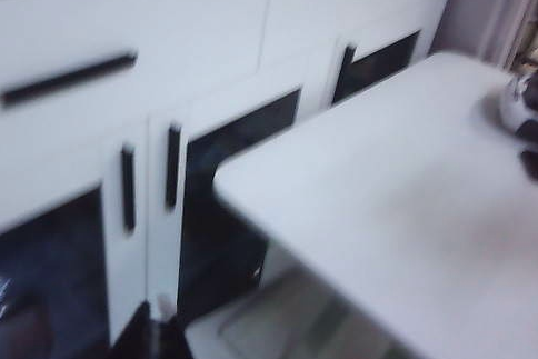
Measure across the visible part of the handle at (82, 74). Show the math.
Actual size ≈ 14.6 cm
Endpoints: (0, 100), (136, 57)
Size in the image = √((136 - 0)² + (100 - 57)²) = 143 px
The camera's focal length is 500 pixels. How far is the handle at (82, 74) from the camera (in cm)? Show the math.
Distance from the camera = focal length × actual size / size in the image = 500 × 14.6 / 143 = 51.0 cm
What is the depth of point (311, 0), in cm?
73.4
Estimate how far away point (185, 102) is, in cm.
65.5
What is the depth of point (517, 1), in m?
0.97
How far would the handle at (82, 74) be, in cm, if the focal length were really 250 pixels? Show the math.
Distance from the camera = focal length × actual size / size in the image = 250 × 14.6 / 143 = 25.5 cm
